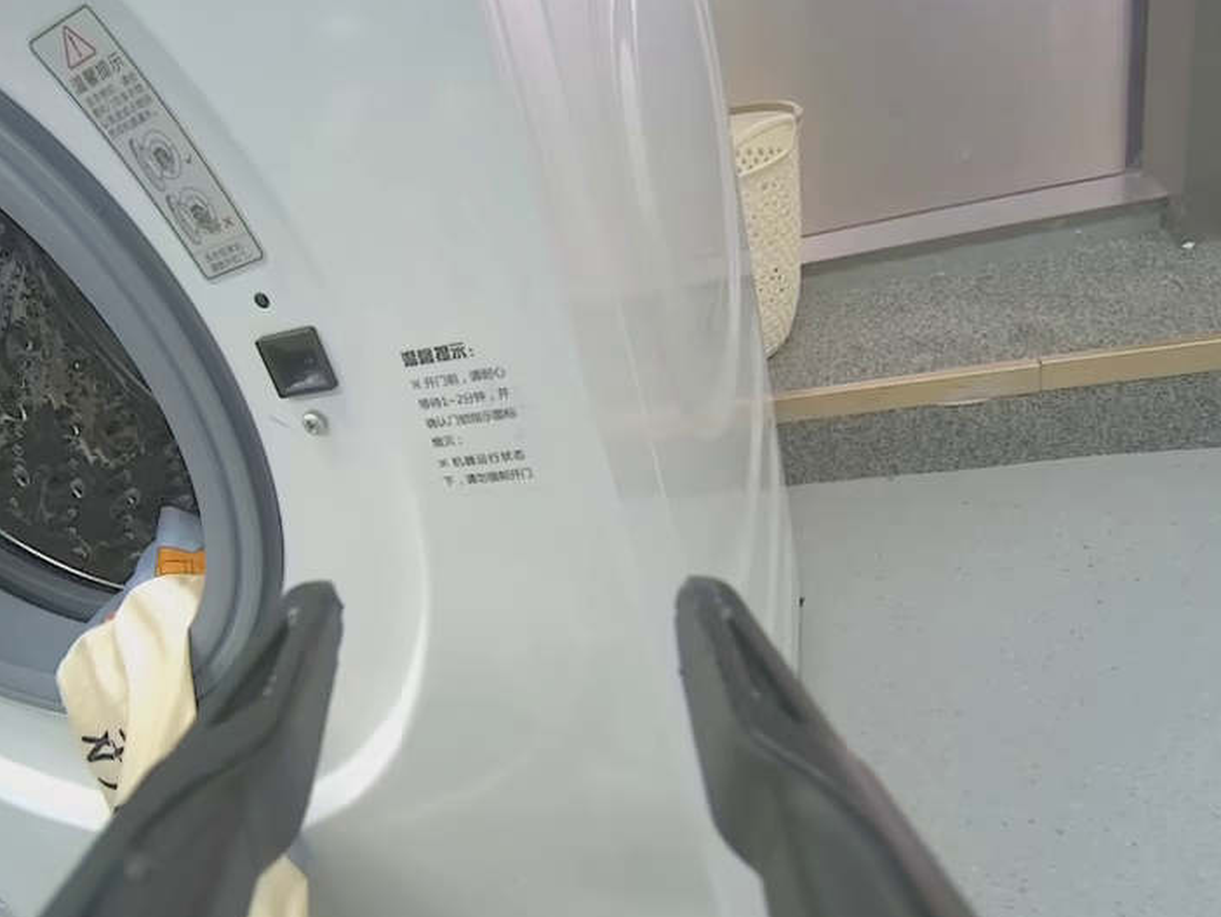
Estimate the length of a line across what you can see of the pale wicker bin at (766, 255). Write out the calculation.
True size ~ 26.7 cm
Endpoints: (765, 103), (768, 355)
Size in the image = sqrt((768 - 765)**2 + (355 - 103)**2) = 252 px
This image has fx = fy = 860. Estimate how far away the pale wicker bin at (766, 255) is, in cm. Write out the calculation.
Depth = focal length * true size / size in the image = 860 * 26.7 / 252 = 91.1 cm
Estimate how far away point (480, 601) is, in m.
0.296
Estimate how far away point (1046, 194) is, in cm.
103.6
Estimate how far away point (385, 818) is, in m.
0.393
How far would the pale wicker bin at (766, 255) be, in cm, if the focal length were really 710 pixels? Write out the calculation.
Depth = focal length * true size / size in the image = 710 * 26.7 / 252 = 75.2 cm
